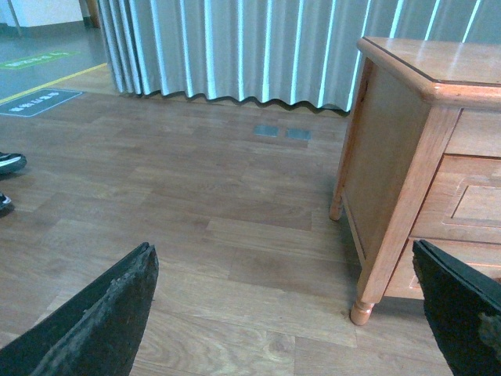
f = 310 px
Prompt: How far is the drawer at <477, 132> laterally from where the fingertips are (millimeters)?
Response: From here, 288 mm to the right.

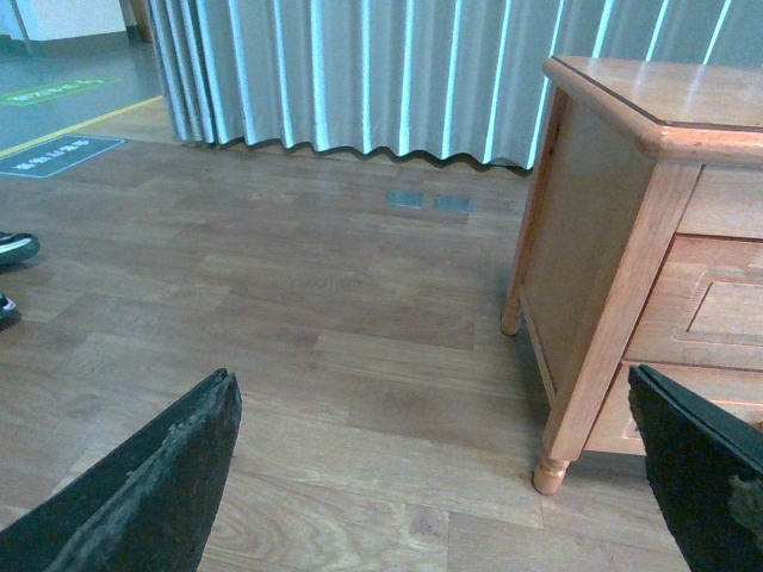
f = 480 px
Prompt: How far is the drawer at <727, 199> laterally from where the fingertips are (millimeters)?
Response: From here, 287 mm to the right.

